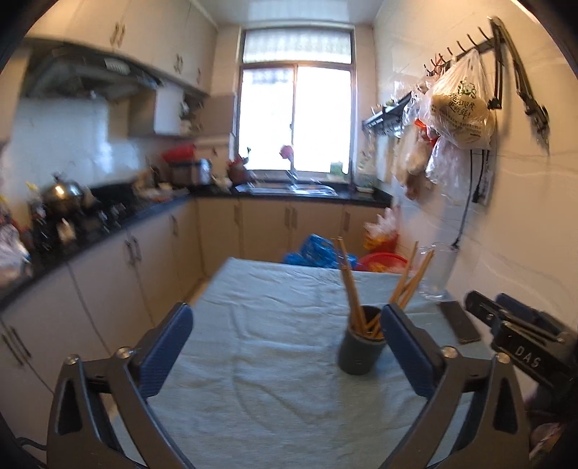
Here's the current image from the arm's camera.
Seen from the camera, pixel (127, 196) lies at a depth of 41.4 in.
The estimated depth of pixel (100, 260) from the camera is 27.5 in.
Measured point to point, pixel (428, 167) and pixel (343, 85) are 64.1 in apart.
